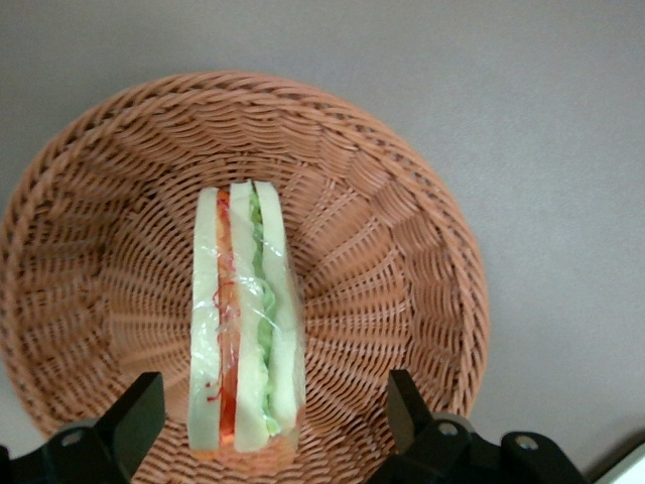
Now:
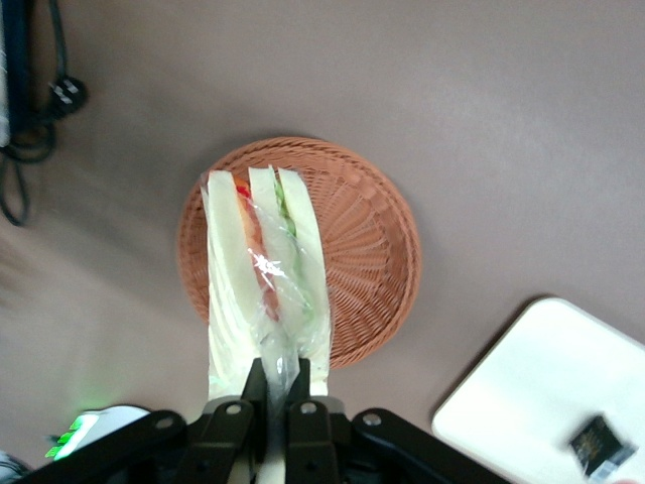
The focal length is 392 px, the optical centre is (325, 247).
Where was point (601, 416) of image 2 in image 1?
out of view
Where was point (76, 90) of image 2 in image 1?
out of view
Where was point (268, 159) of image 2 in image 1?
[204, 120]
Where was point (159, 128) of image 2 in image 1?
out of view
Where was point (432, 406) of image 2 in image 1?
out of view
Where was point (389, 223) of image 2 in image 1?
[425, 276]
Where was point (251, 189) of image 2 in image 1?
moved
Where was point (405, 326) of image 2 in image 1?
hidden
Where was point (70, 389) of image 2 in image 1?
out of view
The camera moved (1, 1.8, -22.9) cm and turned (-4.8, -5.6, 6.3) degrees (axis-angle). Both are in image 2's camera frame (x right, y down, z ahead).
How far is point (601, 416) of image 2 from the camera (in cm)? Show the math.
Match in image 1: out of view, so can't triangulate
Estimated depth ≈ 54.0 cm
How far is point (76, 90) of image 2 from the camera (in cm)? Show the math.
Match in image 1: out of view, so can't triangulate
Estimated depth ≈ 46.3 cm
